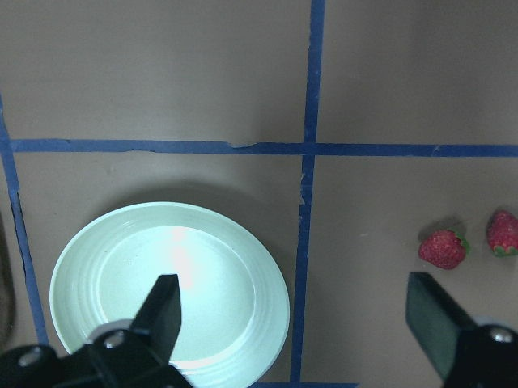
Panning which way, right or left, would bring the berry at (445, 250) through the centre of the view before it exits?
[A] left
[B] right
B
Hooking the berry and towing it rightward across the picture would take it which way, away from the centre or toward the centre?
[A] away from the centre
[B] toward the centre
A
